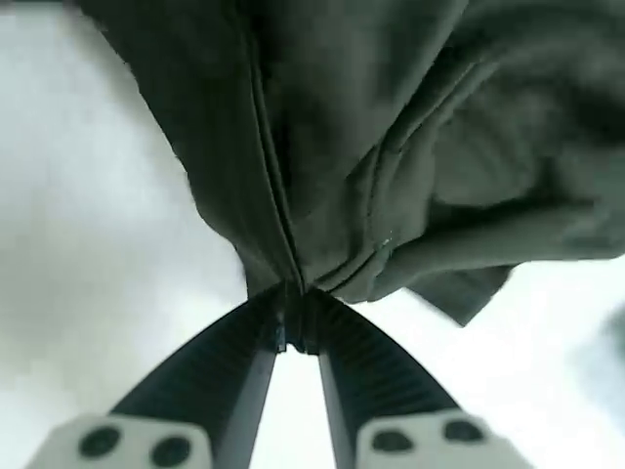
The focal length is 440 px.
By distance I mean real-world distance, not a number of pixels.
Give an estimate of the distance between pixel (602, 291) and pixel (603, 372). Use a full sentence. Between pixel (602, 291) and pixel (603, 372), the distance is 0.040 meters.
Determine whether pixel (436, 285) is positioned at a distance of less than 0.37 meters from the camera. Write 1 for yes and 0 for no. 1
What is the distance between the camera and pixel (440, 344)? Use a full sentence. The camera's distance to pixel (440, 344) comes out to 0.189 meters.
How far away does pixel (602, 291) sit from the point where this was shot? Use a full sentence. Pixel (602, 291) lies at roughly 0.183 meters from the camera.
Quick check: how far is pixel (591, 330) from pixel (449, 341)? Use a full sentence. As the crow flies, pixel (591, 330) to pixel (449, 341) is 0.060 meters.
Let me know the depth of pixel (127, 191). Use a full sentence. The estimated depth of pixel (127, 191) from the camera is 0.166 meters.
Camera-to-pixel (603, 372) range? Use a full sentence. Pixel (603, 372) appears at a camera distance of 0.195 meters.
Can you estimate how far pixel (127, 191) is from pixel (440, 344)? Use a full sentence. The direct distance between pixel (440, 344) and pixel (127, 191) works out to 0.141 meters.
